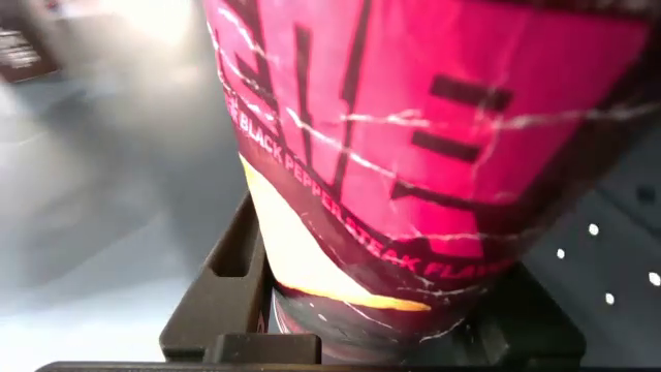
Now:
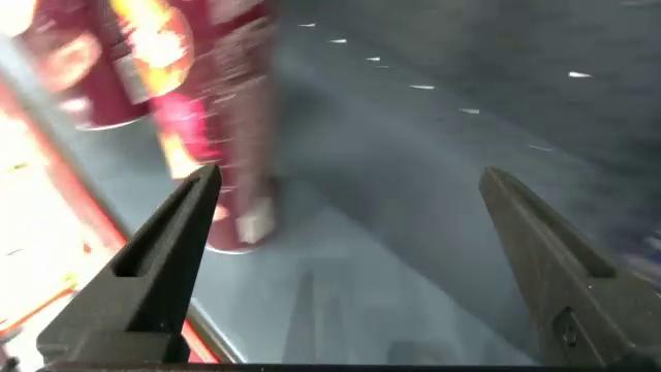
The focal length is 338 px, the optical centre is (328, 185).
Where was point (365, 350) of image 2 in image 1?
out of view
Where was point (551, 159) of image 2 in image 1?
out of view
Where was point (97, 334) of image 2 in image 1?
on the gripper
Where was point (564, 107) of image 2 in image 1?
out of view
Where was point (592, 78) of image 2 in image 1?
out of view
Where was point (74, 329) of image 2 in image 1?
on the gripper
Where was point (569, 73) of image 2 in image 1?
out of view
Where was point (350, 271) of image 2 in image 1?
out of view
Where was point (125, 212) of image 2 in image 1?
out of view
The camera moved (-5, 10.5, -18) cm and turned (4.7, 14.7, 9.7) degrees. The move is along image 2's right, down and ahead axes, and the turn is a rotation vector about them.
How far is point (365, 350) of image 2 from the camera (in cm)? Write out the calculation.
Same point in image 1: out of view, so can't triangulate
Estimated depth ≈ 23.4 cm
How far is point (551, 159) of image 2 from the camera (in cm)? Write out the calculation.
Same point in image 1: out of view, so can't triangulate
Estimated depth ≈ 32.6 cm
